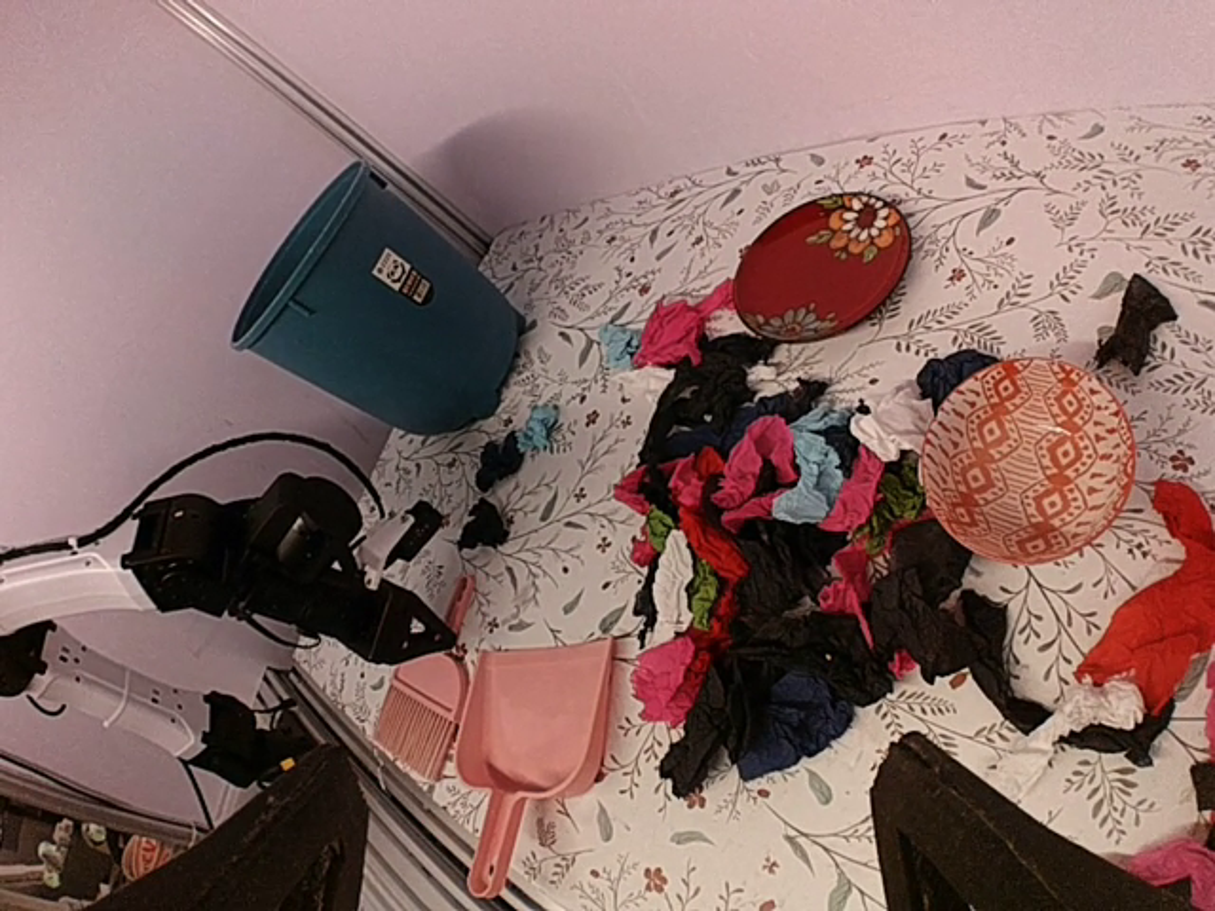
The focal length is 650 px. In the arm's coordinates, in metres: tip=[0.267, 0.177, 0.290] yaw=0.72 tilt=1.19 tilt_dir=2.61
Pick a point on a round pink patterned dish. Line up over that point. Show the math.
Round pink patterned dish: at (1028, 465)
Where the gripper would land: (946, 803)
Offset right in the image ~ 0.093 m
Offset up in the image ~ 0.167 m
Image right, in the arm's axes = (cos(yaw), sin(yaw)) = (cos(0.72), sin(0.72)) = (0.752, 0.659)
Image up, in the arm's axes = (-sin(yaw), cos(yaw)) = (-0.659, 0.752)
Move = offset right * image right + offset up * image up = 0.093 * (0.752, 0.659) + 0.167 * (-0.659, 0.752) = (-0.040, 0.187) m
Target = tip + move = (0.267, 0.177) + (-0.040, 0.187) = (0.227, 0.364) m
Distance to move = sqrt((-0.040)**2 + 0.187**2) = 0.191 m
Already lined up (within 0.02 m)? 0.191 >= 0.02, so no
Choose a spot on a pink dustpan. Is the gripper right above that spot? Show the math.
Pink dustpan: at (534, 729)
Where the gripper would land: (946, 803)
Offset right in the image ~ -0.292 m
Offset up in the image ~ 0.094 m
Image right, in the arm's axes = (cos(yaw), sin(yaw)) = (cos(0.72), sin(0.72)) = (0.752, 0.659)
Image up, in the arm's axes = (-sin(yaw), cos(yaw)) = (-0.659, 0.752)
Move = offset right * image right + offset up * image up = -0.292 * (0.752, 0.659) + 0.094 * (-0.659, 0.752) = (-0.282, -0.122) m
Target = tip + move = (0.267, 0.177) + (-0.282, -0.122) = (-0.015, 0.055) m
Distance to move = sqrt((-0.282)**2 + (-0.122)**2) = 0.307 m
Lined up (within 0.02 m)? 0.307 >= 0.02, so no
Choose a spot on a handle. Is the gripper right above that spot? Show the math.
Handle: at (500, 834)
Where the gripper would land: (946, 803)
Offset right in the image ~ -0.297 m
Offset up in the image ~ 0.009 m (as if seen from straight overhead; perspective puts the point's pixel below the landing spot)
Image right, in the arm's axes = (cos(yaw), sin(yaw)) = (cos(0.72), sin(0.72)) = (0.752, 0.659)
Image up, in the arm's axes = (-sin(yaw), cos(yaw)) = (-0.659, 0.752)
Move = offset right * image right + offset up * image up = -0.297 * (0.752, 0.659) + 0.009 * (-0.659, 0.752) = (-0.229, -0.189) m
Target = tip + move = (0.267, 0.177) + (-0.229, -0.189) = (0.038, -0.012) m
Distance to move = sqrt((-0.229)**2 + (-0.189)**2) = 0.297 m
Lined up (within 0.02 m)? 0.297 >= 0.02, so no
